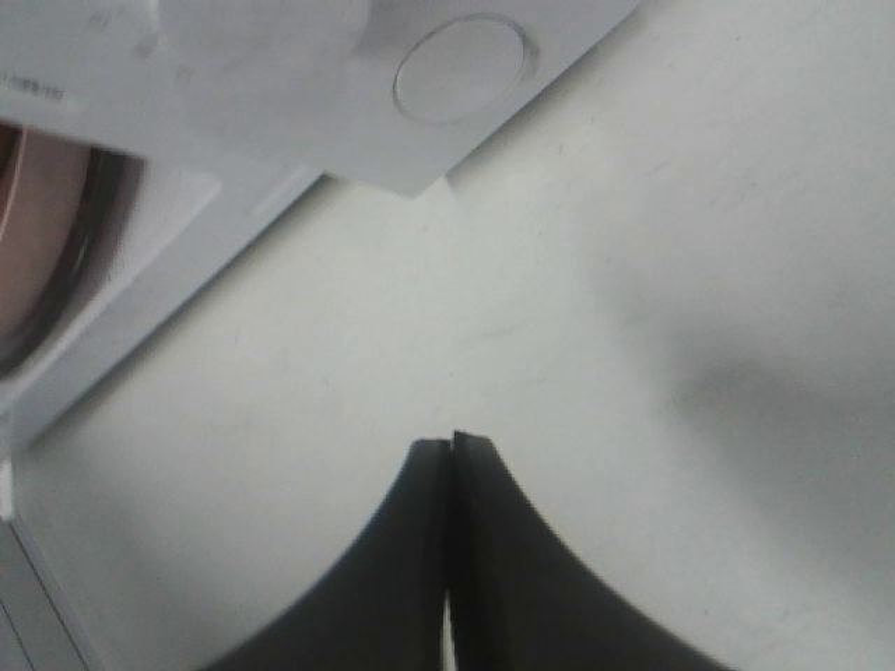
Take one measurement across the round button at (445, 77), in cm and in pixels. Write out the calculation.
True span ≈ 3.5 cm
Endpoints: (398, 107), (518, 32)
Span in pixels = √((518 − 398)² + (107 − 32)²) = 142 px
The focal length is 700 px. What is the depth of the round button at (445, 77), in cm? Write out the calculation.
Distance = focal length × true span / span in pixels = 700 × 3.5 / 142 = 17.3 cm
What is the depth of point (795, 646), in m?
0.157
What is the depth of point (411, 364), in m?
0.234
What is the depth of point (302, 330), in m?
0.269
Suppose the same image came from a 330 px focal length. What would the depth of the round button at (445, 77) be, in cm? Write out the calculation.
Distance = focal length × true span / span in pixels = 330 × 3.5 / 142 = 8.1 cm
